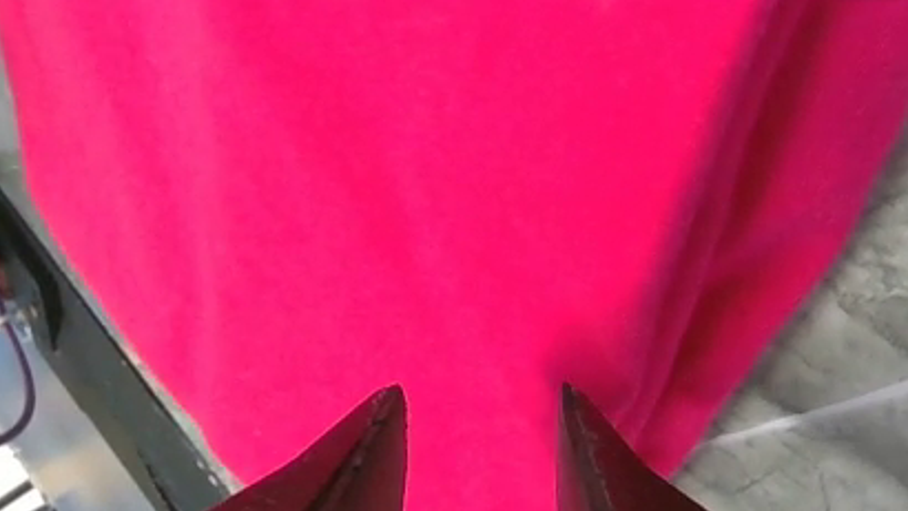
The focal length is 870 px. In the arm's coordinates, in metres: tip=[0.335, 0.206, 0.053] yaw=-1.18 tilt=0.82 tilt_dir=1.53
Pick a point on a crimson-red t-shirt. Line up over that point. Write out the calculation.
Crimson-red t-shirt: at (382, 67)
Spot straight below the gripper: (543, 369)
Error right in the image: about -0.037 m
Error up in the image: about 0.049 m
Image right, in the arm's axes = (cos(yaw), sin(yaw)) = (cos(-1.18), sin(-1.18)) = (0.381, -0.925)
Image up, in the arm's axes = (-sin(yaw), cos(yaw)) = (0.925, 0.381)
Move = error right * image right + error up * image up = -0.037 * (0.381, -0.925) + 0.049 * (0.925, 0.381) = (0.031, 0.053) m
Target = tip + move = (0.335, 0.206) + (0.031, 0.053) = (0.366, 0.259) m
Length of the move = sqrt(0.031^2 + 0.053^2) = 0.061 m
Lined up before the move (within 0.02 m)? 0.061 >= 0.02, so no
